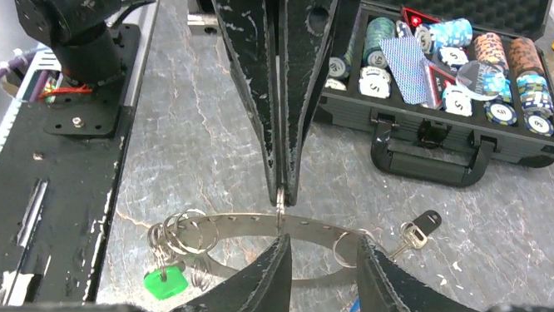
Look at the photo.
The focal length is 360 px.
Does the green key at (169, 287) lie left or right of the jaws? left
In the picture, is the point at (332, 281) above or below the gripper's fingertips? below
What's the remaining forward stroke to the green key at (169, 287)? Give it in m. 0.06 metres
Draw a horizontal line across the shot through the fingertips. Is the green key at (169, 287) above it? no
